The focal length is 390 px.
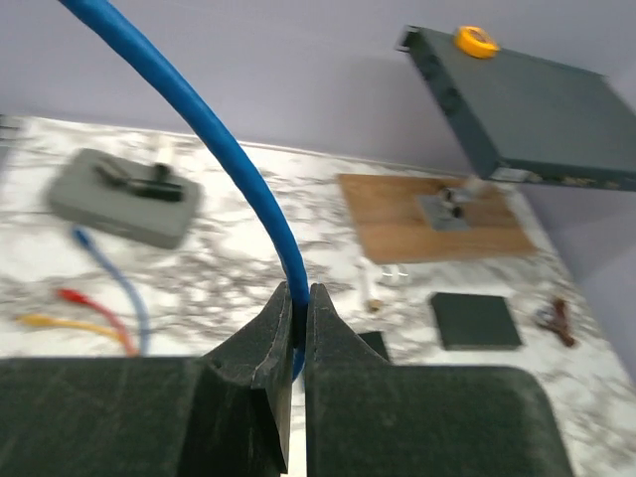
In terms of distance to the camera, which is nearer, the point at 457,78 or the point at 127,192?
the point at 457,78

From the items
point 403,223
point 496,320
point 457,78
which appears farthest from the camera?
point 403,223

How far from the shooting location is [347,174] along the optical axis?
0.828 m

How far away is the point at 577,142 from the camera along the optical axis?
0.553 meters

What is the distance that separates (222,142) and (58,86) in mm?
742

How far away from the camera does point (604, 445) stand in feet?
2.110

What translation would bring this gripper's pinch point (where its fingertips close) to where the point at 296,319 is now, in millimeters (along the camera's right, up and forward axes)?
(0, -2, -45)

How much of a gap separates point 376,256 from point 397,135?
1.006ft

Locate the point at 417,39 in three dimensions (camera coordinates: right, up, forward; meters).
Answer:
(0.152, 0.319, 0.605)

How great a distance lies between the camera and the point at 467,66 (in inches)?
22.97

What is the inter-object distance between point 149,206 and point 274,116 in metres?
0.315

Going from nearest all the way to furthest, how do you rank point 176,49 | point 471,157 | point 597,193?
point 471,157 → point 176,49 → point 597,193

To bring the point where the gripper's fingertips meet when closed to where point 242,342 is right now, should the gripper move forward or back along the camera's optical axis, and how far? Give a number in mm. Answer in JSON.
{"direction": "back", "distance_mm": 61}

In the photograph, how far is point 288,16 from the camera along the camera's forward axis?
61.1 cm

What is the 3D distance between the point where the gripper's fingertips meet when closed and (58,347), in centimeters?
47.3

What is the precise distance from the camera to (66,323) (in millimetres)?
493

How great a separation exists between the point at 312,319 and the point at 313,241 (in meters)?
0.602

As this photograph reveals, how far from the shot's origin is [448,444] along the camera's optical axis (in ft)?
0.098

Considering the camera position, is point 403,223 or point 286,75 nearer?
point 286,75

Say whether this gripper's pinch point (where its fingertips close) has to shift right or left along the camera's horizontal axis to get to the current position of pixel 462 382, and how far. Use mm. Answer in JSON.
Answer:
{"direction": "right", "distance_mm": 18}

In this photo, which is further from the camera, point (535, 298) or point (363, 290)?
point (535, 298)

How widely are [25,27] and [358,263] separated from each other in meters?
0.627

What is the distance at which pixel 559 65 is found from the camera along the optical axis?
73.4 cm

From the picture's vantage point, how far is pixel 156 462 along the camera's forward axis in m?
0.029

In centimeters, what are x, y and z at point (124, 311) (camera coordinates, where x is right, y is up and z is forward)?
(-26.8, -9.3, 52.9)

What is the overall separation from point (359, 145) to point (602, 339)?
0.651m

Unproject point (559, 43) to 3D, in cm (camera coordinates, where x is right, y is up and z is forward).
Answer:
(44.6, 37.3, 71.7)
